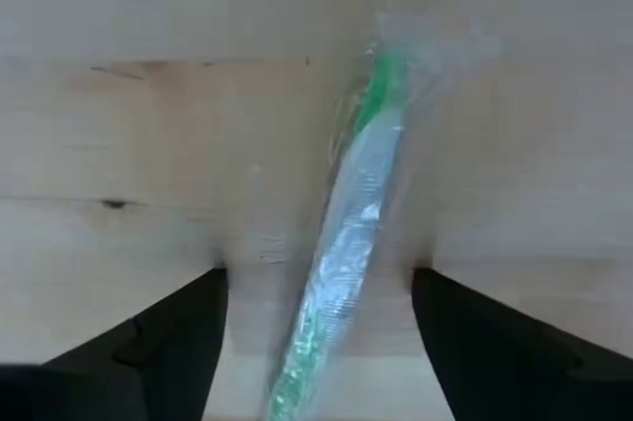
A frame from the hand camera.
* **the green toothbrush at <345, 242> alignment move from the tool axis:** 0.2 centimetres right; 2.2 centimetres up
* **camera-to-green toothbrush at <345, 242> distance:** 8.1 centimetres
